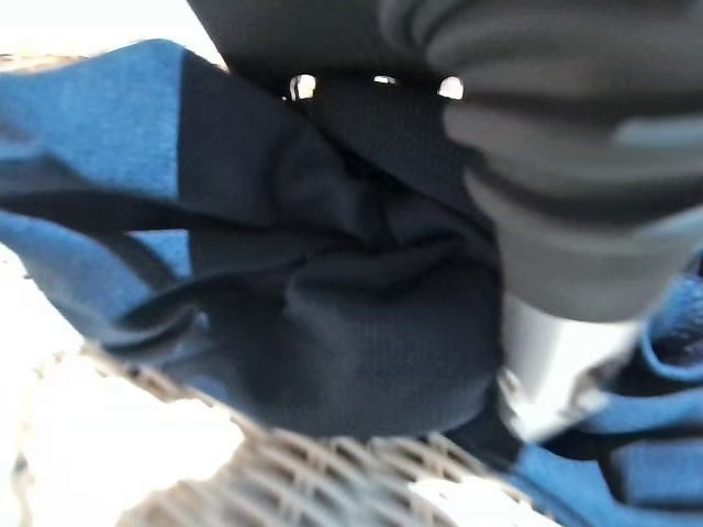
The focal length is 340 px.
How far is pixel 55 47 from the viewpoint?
116 millimetres

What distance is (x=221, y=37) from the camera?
6.7cm

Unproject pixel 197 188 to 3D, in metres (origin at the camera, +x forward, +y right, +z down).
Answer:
(0.074, -0.035, -0.020)

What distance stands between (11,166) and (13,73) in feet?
0.07

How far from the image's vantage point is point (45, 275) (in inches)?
3.04

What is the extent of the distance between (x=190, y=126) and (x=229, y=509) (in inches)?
2.97

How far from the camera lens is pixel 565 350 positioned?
62 mm

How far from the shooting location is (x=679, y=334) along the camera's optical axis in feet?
0.27

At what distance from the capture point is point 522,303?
0.205 feet

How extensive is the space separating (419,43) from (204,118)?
0.04 meters

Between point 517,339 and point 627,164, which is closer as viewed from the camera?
point 627,164

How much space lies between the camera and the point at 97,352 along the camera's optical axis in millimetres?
87

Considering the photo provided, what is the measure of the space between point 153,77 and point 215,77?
0.01m

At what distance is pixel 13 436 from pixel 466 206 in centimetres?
10.2

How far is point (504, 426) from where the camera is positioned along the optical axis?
0.08 meters

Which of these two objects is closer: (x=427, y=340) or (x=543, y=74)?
(x=543, y=74)

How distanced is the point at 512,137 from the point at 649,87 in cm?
1.5

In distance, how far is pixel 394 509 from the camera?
0.07 meters

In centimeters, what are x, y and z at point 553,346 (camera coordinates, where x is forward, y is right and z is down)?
(6.2, 3.5, 1.1)

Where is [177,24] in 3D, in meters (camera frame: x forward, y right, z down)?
(0.118, -0.062, -0.089)

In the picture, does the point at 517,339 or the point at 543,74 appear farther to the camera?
the point at 517,339
